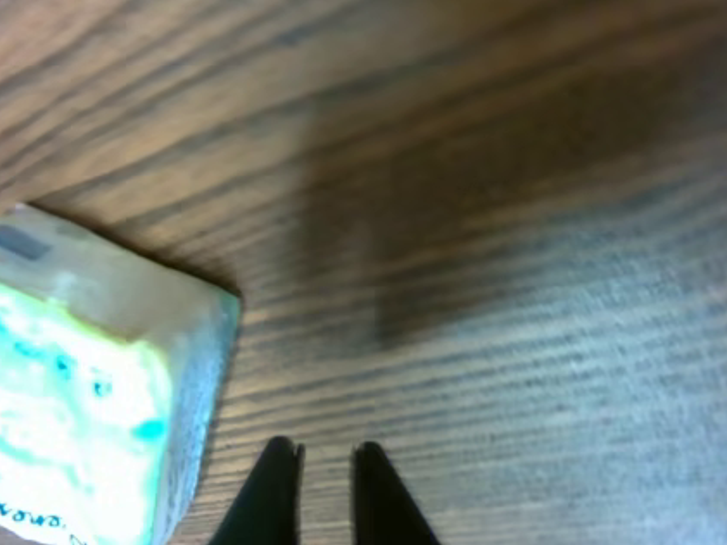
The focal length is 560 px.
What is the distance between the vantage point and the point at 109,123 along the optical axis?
99 millimetres

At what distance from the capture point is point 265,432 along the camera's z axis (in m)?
0.13

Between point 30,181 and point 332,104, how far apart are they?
6.6 centimetres

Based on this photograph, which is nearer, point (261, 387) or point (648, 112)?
point (648, 112)

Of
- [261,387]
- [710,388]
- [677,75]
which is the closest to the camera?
[677,75]

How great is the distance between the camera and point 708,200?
0.270ft

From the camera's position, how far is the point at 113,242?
11.1cm

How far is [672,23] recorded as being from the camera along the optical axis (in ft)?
0.24

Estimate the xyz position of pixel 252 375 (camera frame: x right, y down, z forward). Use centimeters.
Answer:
(-2.4, 2.2, 12.0)

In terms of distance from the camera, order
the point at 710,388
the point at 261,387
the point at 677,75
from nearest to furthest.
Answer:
the point at 677,75
the point at 710,388
the point at 261,387

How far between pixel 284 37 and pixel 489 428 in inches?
3.19

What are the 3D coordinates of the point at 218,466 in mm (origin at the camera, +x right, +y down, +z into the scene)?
(-36, 48, 137)

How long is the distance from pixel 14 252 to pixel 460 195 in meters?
0.08

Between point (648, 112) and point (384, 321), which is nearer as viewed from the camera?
point (648, 112)

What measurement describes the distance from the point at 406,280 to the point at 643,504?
66 millimetres

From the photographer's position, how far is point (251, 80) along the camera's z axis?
0.292 ft

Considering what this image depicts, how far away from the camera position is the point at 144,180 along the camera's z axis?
103mm

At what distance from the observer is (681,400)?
99mm

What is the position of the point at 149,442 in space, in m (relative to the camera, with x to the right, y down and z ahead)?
(-0.038, 0.030, 0.098)

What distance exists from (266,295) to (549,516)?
0.07 metres

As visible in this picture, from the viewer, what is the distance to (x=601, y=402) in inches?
4.06

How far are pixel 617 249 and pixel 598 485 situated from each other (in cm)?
5.2

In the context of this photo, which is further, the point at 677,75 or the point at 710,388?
the point at 710,388
